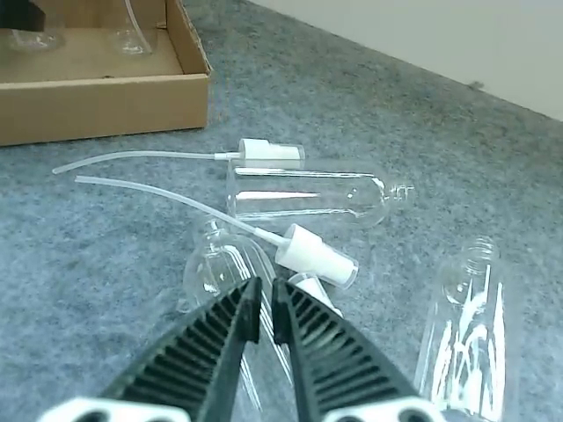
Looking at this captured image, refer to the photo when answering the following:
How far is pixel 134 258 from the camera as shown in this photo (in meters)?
0.208

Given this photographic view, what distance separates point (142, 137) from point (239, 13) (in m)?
0.215

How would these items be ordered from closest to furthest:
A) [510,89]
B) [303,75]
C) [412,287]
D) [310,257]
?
[310,257] < [412,287] < [303,75] < [510,89]

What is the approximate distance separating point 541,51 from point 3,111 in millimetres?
415

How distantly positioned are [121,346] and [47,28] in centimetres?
28.2

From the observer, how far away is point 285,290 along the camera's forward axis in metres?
0.121

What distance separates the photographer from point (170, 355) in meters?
0.090

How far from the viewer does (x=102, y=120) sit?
242mm

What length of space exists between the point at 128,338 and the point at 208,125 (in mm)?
162

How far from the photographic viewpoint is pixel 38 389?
16.1 cm

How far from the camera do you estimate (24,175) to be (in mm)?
229

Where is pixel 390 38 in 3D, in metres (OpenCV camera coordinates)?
(0.100, -0.175, 0.402)

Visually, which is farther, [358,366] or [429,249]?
[429,249]

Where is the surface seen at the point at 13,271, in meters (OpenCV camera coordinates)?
(-0.134, 0.029, 0.192)

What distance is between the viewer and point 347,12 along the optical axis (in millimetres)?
404

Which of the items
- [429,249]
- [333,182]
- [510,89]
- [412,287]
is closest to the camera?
[412,287]

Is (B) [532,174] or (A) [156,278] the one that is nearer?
(A) [156,278]

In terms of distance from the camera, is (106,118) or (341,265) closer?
(341,265)

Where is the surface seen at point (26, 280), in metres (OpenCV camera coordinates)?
(-0.126, 0.033, 0.190)

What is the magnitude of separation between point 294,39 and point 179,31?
12.2cm

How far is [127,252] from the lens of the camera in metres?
0.210

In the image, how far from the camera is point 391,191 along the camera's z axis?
27.7cm

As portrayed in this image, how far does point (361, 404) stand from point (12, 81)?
12.49 inches
